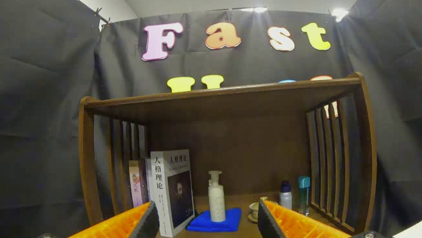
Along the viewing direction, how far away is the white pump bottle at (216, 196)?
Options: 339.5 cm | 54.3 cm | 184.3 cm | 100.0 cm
54.3 cm

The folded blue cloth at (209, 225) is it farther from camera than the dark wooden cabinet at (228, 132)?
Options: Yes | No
No

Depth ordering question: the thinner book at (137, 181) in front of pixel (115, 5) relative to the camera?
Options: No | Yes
Yes

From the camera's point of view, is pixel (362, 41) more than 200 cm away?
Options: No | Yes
No

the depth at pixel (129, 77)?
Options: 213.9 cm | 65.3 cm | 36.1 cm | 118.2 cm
118.2 cm

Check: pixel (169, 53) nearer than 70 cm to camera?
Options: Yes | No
No

